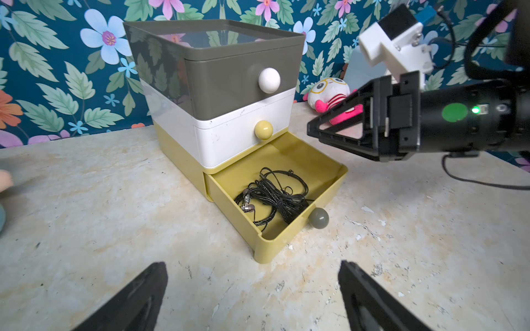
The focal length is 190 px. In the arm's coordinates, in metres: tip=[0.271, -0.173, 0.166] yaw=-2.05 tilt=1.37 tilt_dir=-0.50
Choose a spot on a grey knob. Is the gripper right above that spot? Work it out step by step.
Grey knob: pixel (319, 217)
Going straight down, the gripper lands: below the image
Gap right in the image ≈ 0.097 m
Gap up in the image ≈ 0.118 m
Image right, in the arm's axes = (cos(yaw), sin(yaw)) = (cos(-2.05), sin(-2.05)) = (-0.461, -0.887)
Image up, in the arm's axes = (-sin(yaw), cos(yaw)) = (0.887, -0.461)
Move = gap right × image right + gap up × image up = 0.097 × (-0.461, -0.887) + 0.118 × (0.887, -0.461) = (0.060, -0.140) m
Goal = tip + move = (0.271, -0.173) + (0.060, -0.140) = (0.331, -0.313) m
Length of the move = √(0.060² + (-0.140)²) = 0.152 m
Lined up (within 0.02 m)? 0.152 ≥ 0.02, so no
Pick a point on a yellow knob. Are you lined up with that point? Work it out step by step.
Yellow knob: pixel (264, 127)
Going straight down, the gripper lands: below the image
Gap right in the image ≈ 0.015 m
Gap up in the image ≈ 0.210 m
Image right, in the arm's axes = (cos(yaw), sin(yaw)) = (cos(-2.05), sin(-2.05)) = (-0.461, -0.887)
Image up, in the arm's axes = (-sin(yaw), cos(yaw)) = (0.887, -0.461)
Move = gap right × image right + gap up × image up = 0.015 × (-0.461, -0.887) + 0.210 × (0.887, -0.461) = (0.179, -0.110) m
Goal = tip + move = (0.271, -0.173) + (0.179, -0.110) = (0.450, -0.283) m
Length of the move = √(0.179² + (-0.110)²) = 0.210 m
Lined up (within 0.02 m)? 0.210 ≥ 0.02, so no
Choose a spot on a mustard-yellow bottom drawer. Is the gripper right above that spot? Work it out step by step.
Mustard-yellow bottom drawer: pixel (286, 154)
Going straight down, the gripper lands: below the image
Gap right in the image ≈ 0.073 m
Gap up in the image ≈ 0.282 m
Image right, in the arm's axes = (cos(yaw), sin(yaw)) = (cos(-2.05), sin(-2.05)) = (-0.461, -0.887)
Image up, in the arm's axes = (-sin(yaw), cos(yaw)) = (0.887, -0.461)
Move = gap right × image right + gap up × image up = 0.073 × (-0.461, -0.887) + 0.282 × (0.887, -0.461) = (0.216, -0.195) m
Goal = tip + move = (0.271, -0.173) + (0.216, -0.195) = (0.487, -0.368) m
Length of the move = √(0.216² + (-0.195)²) = 0.291 m
Lined up (within 0.02 m)? 0.291 ≥ 0.02, so no
